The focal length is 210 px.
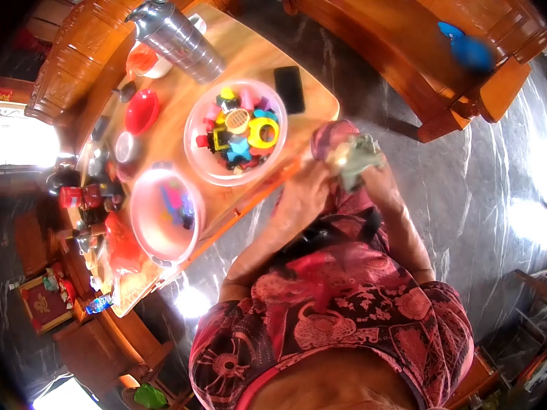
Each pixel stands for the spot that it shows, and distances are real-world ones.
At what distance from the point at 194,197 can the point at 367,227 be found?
0.425 metres

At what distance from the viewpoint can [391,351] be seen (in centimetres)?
15.2

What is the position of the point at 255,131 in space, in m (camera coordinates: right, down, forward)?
(-0.046, -0.177, 0.489)

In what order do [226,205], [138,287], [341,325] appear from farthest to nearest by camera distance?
[138,287] > [226,205] > [341,325]

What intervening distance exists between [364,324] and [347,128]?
1.251 ft

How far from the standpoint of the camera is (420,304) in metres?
0.209

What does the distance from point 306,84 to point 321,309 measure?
0.559 metres

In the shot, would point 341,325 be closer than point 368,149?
Yes

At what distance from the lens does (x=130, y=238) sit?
2.393 ft

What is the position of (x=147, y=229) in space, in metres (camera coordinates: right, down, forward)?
(-0.425, 0.080, 0.611)

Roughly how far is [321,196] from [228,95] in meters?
0.400

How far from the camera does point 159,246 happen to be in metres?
0.621

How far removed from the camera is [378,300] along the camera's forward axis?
231 millimetres

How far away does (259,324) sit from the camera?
0.789 feet

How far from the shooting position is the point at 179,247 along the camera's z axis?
64.7 centimetres

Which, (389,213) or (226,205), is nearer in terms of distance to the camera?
(389,213)

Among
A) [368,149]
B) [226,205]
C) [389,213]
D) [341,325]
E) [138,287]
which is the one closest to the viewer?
[341,325]

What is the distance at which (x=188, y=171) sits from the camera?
617 mm

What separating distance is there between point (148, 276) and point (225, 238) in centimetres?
58.0

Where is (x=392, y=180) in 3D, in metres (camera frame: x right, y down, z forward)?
(0.178, -0.037, 0.280)

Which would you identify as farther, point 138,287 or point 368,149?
point 138,287

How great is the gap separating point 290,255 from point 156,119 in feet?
2.226

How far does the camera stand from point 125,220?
0.731 metres
